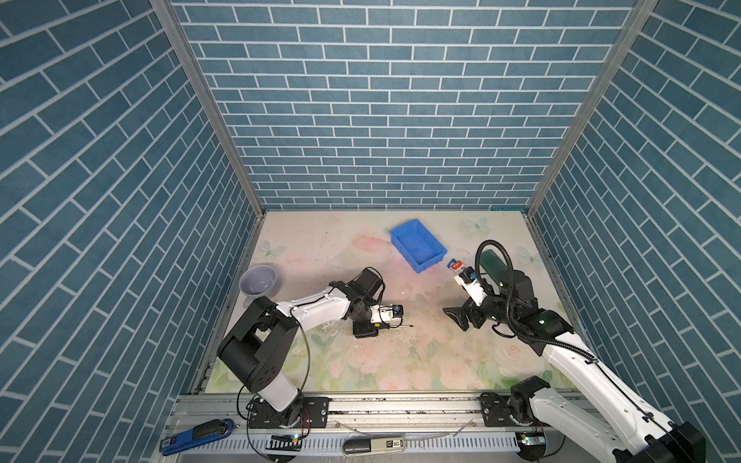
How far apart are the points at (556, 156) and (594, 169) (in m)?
0.181
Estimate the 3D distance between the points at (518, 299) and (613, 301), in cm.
45.4
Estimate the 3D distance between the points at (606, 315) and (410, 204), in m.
0.778
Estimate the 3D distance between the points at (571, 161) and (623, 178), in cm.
24.5
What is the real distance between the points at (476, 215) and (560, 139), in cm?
41.1
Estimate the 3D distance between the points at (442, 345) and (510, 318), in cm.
33.7
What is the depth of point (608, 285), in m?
0.844
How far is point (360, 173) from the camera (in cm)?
112.0
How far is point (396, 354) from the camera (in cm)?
85.4
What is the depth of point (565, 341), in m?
0.527
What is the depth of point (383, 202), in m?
1.248
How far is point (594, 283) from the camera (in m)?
0.900
